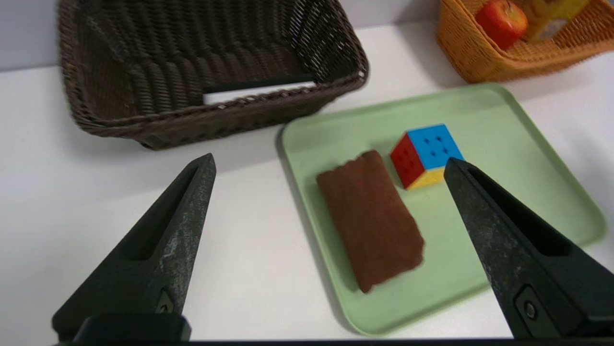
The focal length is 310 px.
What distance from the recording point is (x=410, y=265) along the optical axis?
0.973 ft

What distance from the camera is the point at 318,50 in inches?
16.34

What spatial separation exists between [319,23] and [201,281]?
0.342 metres

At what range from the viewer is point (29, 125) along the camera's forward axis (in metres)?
0.360

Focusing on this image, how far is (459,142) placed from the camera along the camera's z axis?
443mm

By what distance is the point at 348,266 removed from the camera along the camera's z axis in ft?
1.107

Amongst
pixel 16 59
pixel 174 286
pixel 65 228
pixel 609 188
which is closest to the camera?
pixel 174 286

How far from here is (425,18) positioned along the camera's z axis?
0.549m

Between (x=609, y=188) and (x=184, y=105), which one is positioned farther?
(x=609, y=188)

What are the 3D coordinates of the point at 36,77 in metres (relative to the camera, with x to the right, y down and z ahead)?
(-0.344, -0.125, 0.390)

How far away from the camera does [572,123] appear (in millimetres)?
498

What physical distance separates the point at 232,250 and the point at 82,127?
179 mm

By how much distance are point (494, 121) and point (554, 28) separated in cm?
21.8

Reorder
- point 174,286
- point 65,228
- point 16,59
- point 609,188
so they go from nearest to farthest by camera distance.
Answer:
point 174,286 < point 65,228 < point 16,59 < point 609,188

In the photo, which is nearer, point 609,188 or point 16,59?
point 16,59

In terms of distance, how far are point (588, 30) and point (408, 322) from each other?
0.589m

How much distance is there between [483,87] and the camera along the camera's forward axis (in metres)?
0.488

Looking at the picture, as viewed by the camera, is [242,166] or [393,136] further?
[393,136]

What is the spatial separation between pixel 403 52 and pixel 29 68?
1.758 ft

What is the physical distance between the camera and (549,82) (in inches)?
21.14

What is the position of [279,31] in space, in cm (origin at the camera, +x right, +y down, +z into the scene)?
(-3.9, -20.8, 44.9)

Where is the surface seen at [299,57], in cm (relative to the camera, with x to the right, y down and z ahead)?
(-1.0, -17.2, 45.1)

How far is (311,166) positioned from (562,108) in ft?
1.481
